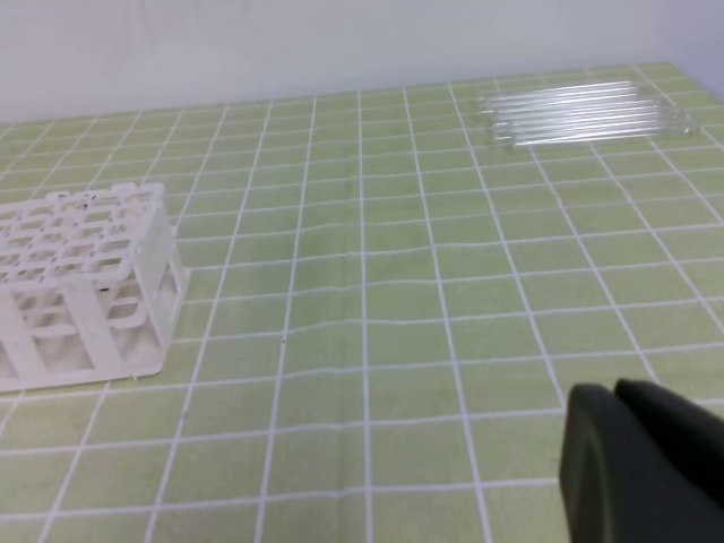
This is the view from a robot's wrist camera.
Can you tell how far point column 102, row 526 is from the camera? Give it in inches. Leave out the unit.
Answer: 11.8
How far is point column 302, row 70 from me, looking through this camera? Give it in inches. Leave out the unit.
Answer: 29.1
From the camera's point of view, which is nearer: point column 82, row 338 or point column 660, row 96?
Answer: point column 82, row 338
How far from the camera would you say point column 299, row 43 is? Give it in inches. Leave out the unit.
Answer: 28.4
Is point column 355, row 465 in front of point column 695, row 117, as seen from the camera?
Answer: yes
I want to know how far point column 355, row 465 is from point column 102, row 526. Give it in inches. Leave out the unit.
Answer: 4.4
